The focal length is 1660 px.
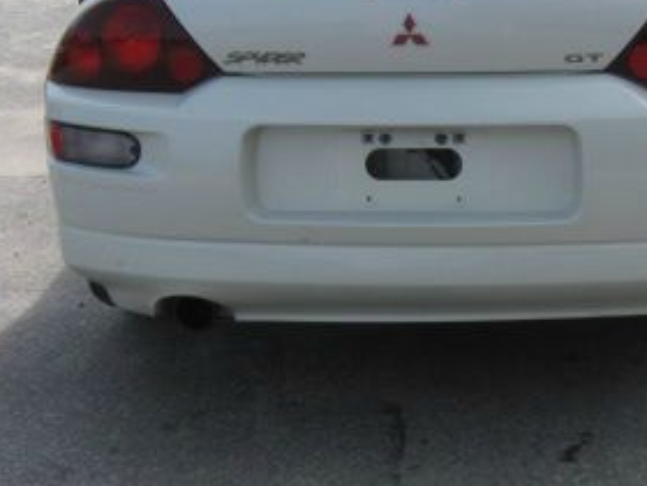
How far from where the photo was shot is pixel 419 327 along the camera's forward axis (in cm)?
502

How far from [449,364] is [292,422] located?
1.84 feet

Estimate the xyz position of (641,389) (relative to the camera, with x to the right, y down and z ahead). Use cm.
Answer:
(87, 41, 454)

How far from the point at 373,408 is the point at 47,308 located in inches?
51.7

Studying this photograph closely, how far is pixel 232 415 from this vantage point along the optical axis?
450 cm

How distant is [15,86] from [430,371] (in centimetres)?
395

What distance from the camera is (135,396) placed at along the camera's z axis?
4.64m

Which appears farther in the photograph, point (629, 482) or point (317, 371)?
point (317, 371)

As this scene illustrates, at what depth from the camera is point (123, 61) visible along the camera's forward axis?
13.3 ft

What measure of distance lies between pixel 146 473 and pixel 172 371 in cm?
66

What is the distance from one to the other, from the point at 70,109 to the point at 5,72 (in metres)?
4.35

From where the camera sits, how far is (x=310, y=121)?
389 centimetres

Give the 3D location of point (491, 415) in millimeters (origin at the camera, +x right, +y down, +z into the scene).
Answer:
(445, 458, 4423)

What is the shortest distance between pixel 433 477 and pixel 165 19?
128 cm

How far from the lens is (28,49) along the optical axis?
28.8ft

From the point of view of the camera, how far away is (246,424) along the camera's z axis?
4.44 metres

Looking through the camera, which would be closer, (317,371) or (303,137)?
(303,137)

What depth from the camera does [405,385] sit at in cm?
463

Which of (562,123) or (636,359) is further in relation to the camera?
(636,359)

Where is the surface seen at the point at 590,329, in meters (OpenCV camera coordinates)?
(0.80, 0.26, 4.99)

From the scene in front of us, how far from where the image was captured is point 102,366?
4859mm
